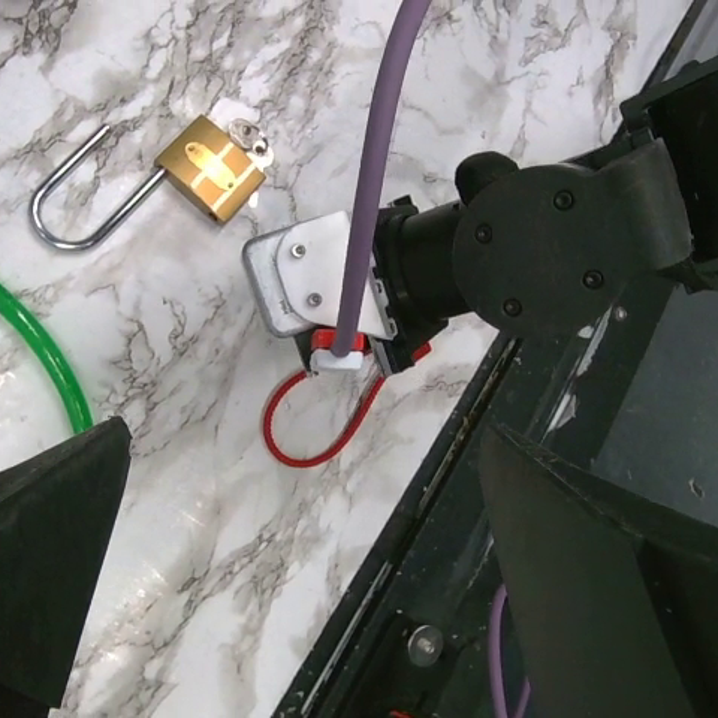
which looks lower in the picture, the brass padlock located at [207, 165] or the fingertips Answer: the fingertips
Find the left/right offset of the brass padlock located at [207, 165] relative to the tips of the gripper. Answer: left 0.070 m
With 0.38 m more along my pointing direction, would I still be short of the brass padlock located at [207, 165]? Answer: no
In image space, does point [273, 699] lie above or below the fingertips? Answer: below
